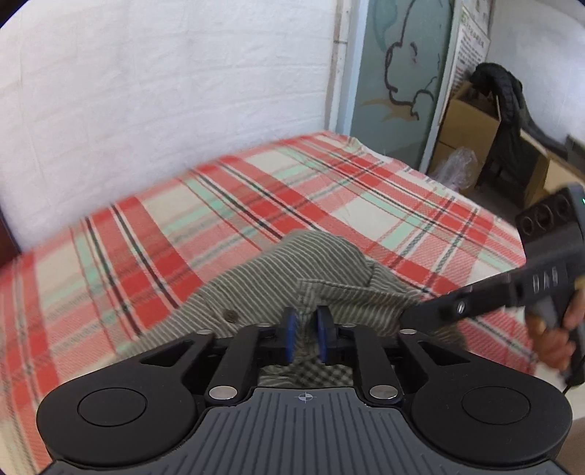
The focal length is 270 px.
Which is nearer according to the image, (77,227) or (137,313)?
(137,313)

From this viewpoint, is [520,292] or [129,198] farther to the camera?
[129,198]

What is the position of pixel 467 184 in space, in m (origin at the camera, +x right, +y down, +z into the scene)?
(0.923, -0.356, 1.313)

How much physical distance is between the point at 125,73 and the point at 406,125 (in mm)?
1115

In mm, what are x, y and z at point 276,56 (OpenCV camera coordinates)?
(-58, -415, 486)

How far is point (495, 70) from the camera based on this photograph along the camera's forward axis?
3.564 feet

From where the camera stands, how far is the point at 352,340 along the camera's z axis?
102 mm

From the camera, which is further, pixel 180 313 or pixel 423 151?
pixel 423 151

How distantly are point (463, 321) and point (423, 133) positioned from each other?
1333 millimetres

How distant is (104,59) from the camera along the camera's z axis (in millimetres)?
254

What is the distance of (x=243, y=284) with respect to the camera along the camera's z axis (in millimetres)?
194

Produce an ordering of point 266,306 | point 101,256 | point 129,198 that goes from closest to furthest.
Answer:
point 266,306, point 101,256, point 129,198

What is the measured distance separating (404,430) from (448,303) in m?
0.120

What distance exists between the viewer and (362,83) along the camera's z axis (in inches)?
28.01

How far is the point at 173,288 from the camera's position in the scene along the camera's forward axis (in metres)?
0.273

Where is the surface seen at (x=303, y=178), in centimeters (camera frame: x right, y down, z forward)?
(0.1, -11.7, 45.0)

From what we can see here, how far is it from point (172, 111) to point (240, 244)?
0.296 m

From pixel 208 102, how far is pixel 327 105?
0.360 meters

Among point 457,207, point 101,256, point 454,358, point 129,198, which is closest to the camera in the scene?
point 454,358

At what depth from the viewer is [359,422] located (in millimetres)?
51

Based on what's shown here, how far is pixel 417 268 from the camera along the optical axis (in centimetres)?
32.0

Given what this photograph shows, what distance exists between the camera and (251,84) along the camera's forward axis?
0.491 meters

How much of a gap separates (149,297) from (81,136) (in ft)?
0.968
